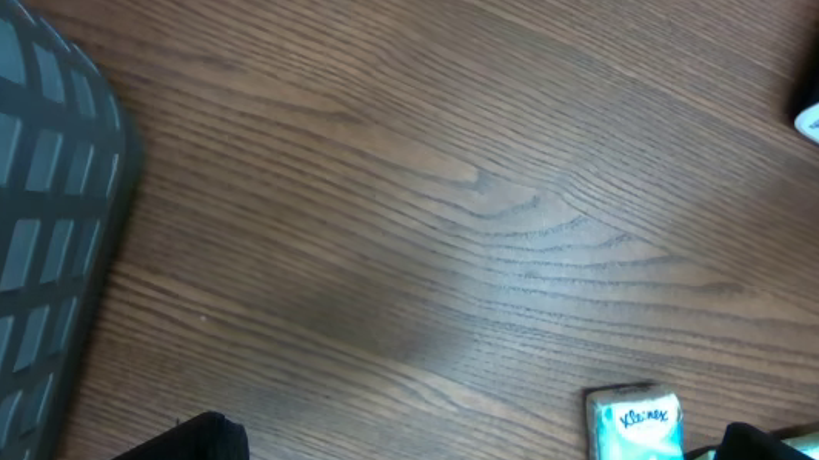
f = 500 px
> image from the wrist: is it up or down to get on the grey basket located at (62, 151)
up
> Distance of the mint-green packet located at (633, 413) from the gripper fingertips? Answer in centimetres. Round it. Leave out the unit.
22
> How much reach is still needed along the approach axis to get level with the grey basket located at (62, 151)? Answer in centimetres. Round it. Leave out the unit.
11
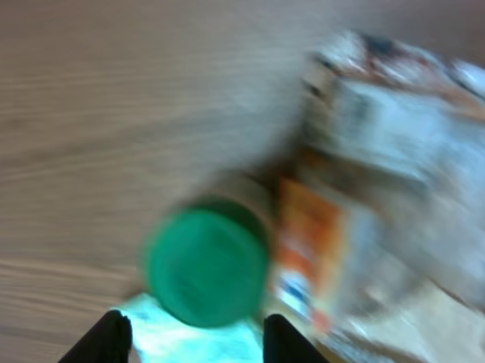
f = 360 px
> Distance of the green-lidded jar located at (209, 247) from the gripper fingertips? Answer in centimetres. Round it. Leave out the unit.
8
